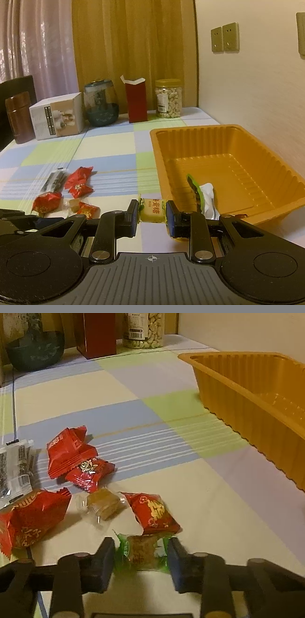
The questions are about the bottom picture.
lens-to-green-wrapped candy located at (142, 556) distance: 15 centimeters.
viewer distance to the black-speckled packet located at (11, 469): 21 centimeters.
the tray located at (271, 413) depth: 20 centimeters.
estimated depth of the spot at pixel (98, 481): 21 centimeters.
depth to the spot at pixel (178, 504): 21 centimeters.
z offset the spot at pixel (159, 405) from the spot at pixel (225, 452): 8 centimeters.
